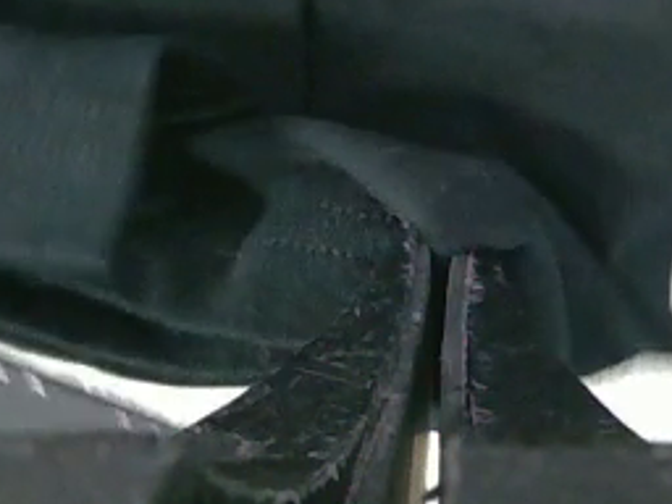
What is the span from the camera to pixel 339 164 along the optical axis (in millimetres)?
174

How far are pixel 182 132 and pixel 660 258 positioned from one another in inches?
3.48

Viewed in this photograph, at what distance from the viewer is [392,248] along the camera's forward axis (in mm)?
139

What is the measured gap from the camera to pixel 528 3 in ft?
0.550

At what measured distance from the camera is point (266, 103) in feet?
0.645

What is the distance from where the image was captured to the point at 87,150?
0.179 meters

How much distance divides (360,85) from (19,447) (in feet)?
0.518

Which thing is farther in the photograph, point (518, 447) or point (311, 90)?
point (311, 90)

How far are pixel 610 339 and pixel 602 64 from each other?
0.054 meters

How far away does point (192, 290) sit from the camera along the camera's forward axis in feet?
0.609

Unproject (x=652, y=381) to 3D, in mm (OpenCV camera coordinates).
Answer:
(62, 26, 200)

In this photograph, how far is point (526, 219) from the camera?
166mm

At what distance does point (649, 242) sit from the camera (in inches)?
7.10

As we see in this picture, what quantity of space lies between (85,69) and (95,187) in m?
0.021

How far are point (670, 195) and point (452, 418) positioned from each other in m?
0.105

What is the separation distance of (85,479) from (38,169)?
0.503ft

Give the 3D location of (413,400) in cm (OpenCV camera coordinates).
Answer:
(0.7, 1.3, 9.0)

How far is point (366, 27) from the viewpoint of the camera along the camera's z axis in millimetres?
183

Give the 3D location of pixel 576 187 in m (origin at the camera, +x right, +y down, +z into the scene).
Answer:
(0.043, -0.011, 0.181)
